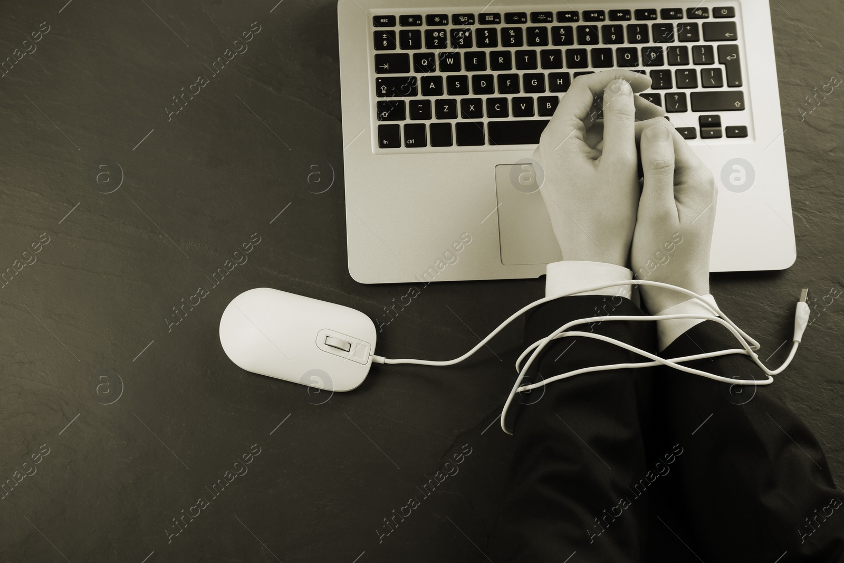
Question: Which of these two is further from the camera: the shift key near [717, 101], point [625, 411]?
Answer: shift key near [717, 101]

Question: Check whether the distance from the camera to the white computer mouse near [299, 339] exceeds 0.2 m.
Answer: yes

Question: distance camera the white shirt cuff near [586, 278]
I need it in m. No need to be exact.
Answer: 0.49

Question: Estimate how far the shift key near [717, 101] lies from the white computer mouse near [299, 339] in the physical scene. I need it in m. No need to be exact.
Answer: 0.36

